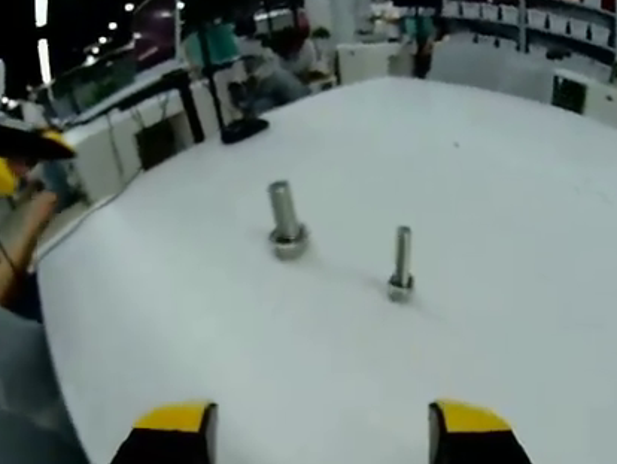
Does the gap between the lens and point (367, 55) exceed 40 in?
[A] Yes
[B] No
[A] Yes
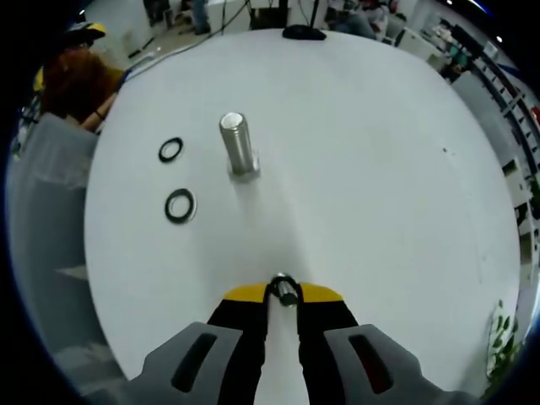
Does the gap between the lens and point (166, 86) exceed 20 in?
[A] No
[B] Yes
[A] No
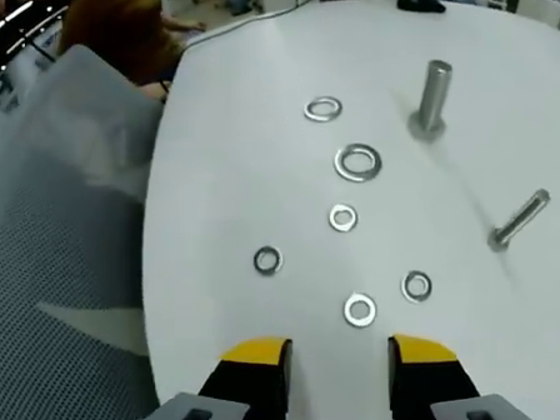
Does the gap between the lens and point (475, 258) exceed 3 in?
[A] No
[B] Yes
[B] Yes
